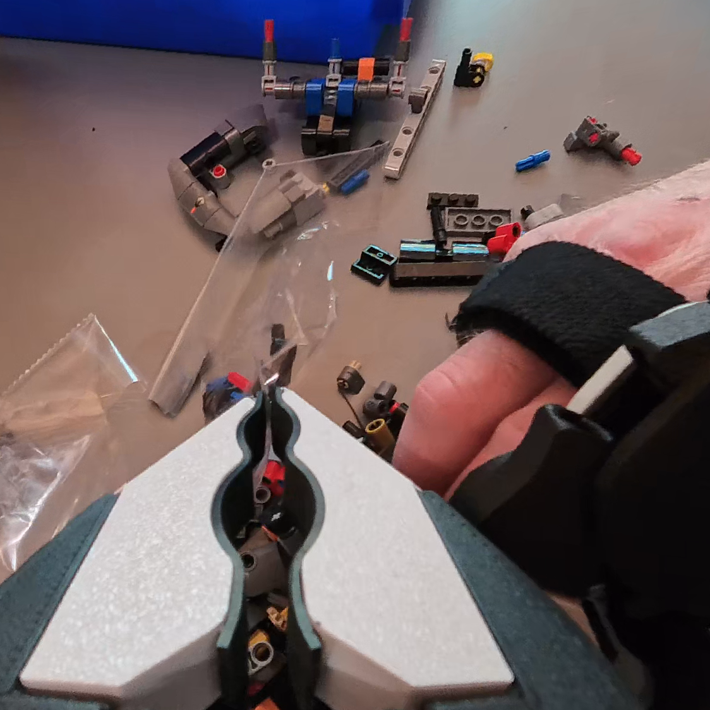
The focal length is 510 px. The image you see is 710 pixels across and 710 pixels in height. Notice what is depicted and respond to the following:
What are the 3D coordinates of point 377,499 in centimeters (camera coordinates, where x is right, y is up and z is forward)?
(0.3, -2.7, 9.2)

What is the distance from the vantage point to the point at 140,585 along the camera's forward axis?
66mm

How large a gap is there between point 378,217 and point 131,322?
0.442ft

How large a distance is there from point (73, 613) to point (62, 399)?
0.143 meters

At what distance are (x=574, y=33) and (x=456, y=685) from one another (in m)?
0.379

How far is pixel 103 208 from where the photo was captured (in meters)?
0.282

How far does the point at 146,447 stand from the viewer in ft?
0.680

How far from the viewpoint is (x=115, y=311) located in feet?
0.806

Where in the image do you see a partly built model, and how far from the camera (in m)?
(333, 88), 0.299 m

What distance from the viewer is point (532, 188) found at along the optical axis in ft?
0.955

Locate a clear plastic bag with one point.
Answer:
[256,263]

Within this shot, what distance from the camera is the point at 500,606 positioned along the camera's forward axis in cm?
7.2

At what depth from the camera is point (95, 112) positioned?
0.324 meters

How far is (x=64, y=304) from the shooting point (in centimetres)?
24.7

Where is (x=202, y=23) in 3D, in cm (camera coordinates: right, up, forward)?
(-9.7, 19.1, 33.3)
